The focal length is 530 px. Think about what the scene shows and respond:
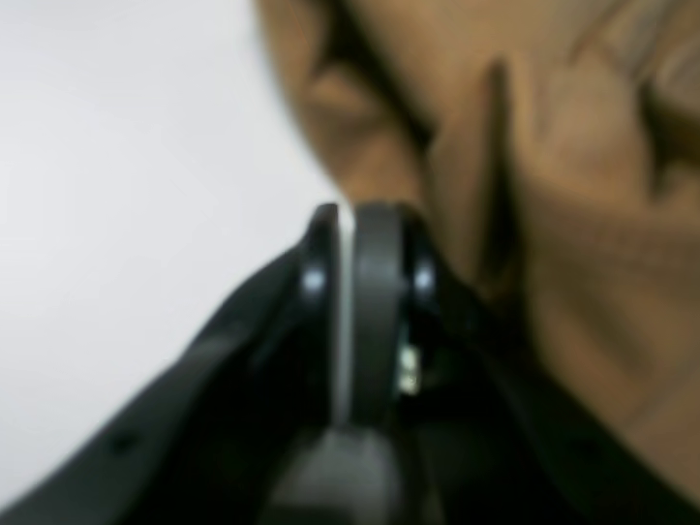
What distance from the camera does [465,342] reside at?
81mm

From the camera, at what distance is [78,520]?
2.02 inches

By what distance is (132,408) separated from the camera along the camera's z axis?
0.216 ft

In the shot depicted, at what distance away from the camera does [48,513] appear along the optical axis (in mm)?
52

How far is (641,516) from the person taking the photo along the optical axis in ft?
0.17
